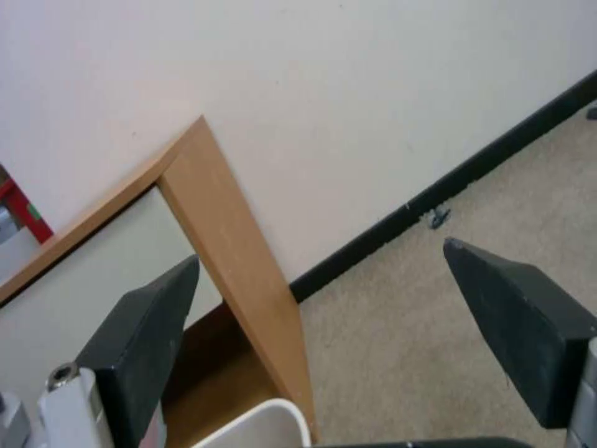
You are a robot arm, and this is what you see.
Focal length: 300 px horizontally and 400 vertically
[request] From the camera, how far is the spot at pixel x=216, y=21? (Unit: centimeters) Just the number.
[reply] 64.2
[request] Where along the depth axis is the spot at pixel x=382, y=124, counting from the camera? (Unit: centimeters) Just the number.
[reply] 75.8
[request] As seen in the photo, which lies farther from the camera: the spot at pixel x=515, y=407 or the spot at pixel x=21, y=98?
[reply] spot at pixel x=21, y=98
